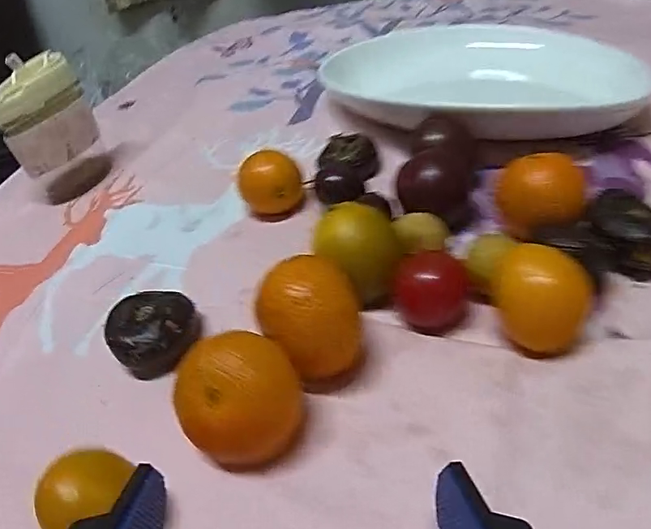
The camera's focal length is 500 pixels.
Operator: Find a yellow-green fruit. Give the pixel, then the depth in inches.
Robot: (354, 242), 7.6 inches
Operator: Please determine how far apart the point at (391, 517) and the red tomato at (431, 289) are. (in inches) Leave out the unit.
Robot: 3.3
